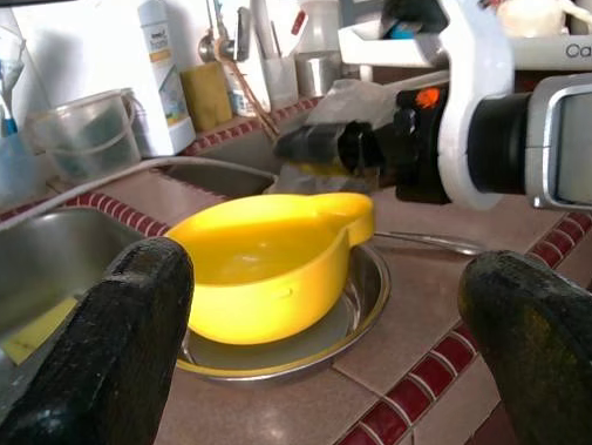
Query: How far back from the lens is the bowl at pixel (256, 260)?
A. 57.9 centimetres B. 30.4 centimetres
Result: B. 30.4 centimetres
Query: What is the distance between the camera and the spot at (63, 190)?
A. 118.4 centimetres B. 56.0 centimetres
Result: B. 56.0 centimetres
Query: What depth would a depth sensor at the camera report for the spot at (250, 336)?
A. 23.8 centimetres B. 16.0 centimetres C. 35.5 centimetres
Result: A. 23.8 centimetres
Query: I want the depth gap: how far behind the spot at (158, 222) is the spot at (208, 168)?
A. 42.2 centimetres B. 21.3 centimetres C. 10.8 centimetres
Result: B. 21.3 centimetres
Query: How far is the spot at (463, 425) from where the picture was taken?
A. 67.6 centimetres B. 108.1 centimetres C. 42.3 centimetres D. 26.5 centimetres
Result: D. 26.5 centimetres
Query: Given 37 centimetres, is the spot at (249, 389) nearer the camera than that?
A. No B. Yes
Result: B. Yes
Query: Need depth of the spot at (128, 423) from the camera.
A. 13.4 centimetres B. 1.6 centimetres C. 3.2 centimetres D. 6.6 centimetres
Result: D. 6.6 centimetres
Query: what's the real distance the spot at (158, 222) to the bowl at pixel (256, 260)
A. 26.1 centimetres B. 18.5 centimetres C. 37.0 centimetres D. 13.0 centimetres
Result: B. 18.5 centimetres
